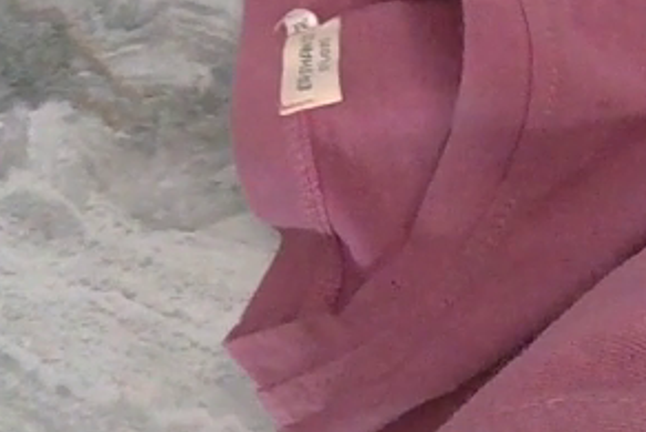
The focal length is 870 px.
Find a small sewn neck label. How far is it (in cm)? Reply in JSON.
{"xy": [308, 63], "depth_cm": 24.5}
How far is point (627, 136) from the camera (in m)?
0.222
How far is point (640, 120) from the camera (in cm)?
22.1
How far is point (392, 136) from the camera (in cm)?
23.4
